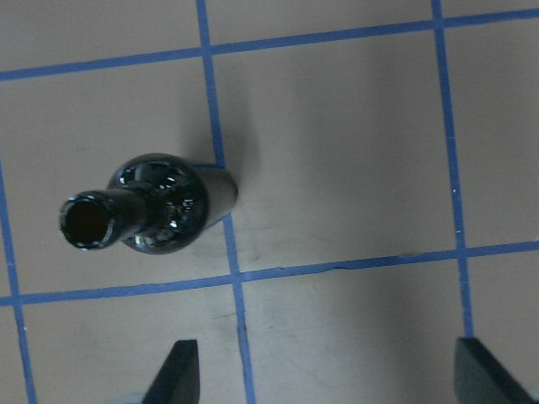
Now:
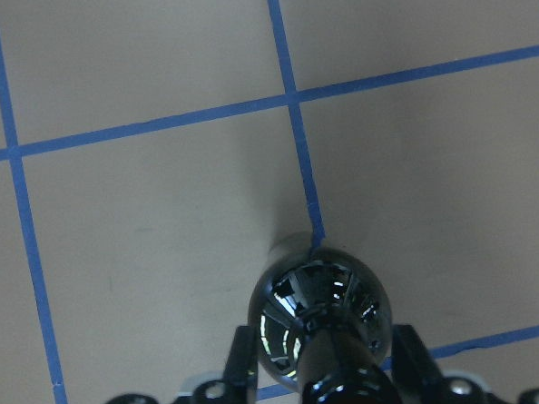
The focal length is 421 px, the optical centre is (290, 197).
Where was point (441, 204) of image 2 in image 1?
[323, 149]
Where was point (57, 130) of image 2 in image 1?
[18, 64]
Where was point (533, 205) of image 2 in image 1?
[400, 156]
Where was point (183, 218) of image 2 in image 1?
[113, 143]
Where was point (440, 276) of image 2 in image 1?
[317, 208]
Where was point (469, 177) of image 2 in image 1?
[348, 128]
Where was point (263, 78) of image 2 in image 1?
[184, 32]
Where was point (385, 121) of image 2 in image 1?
[282, 76]
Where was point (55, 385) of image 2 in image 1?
[9, 264]
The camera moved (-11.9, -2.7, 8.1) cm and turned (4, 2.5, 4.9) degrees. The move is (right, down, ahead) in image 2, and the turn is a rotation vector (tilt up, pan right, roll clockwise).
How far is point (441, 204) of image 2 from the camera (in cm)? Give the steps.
Same point in image 1: (323, 149)
Lens distortion: small
Corrected for the turn = (323, 149) rotated by (-4, -2.5, -4.9) degrees = (302, 177)
Shift in x = 302 - 441 = -139 px
Pixels from centre = 302 - 290 = 12 px
Depth = (focal length * move right - pixels from centre * move ahead) / shift = (421 * (-11.9) - 12 * 8.1) / (-139) = (-5009.9 - 97.2) / (-139) = -5107.1 / (-139) = 36.7 cm
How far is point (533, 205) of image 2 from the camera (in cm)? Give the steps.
Same point in image 1: (400, 156)
Lens distortion: small
Corrected for the turn = (400, 156) rotated by (-4, -2.5, -4.9) degrees = (378, 177)
Shift in x = 378 - 533 = -155 px
Pixels from centre = 378 - 290 = 88 px
Depth = (focal length * move right - pixels from centre * move ahead) / shift = (421 * (-11.9) - 88 * 8.1) / (-155) = (-5009.9 - 712.8) / (-155) = -5722.7 / (-155) = 36.9 cm
